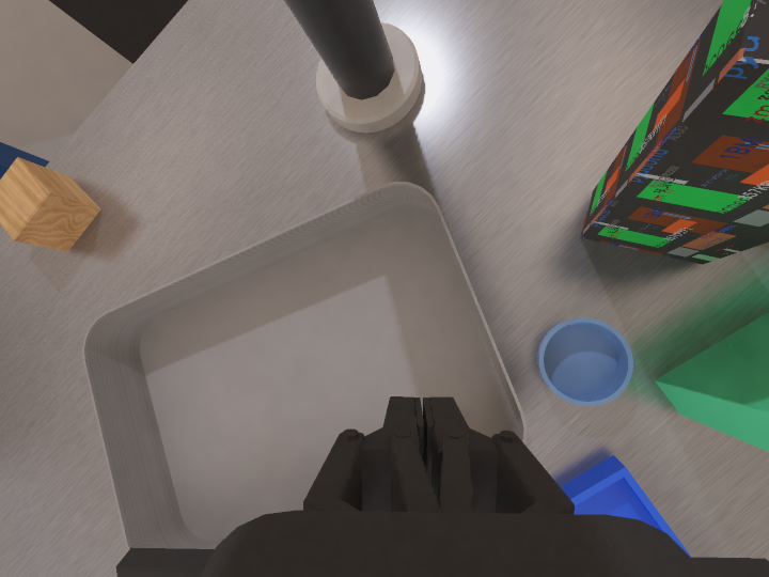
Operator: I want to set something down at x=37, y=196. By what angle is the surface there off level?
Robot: ~1 degree
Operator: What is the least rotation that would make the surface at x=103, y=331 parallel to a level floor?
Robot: ~90 degrees
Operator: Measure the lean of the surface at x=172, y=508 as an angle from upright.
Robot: ~1 degree
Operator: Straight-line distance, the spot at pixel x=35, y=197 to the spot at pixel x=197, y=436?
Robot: ~25.6 cm
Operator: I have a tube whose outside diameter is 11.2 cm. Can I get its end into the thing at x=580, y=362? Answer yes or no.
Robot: no
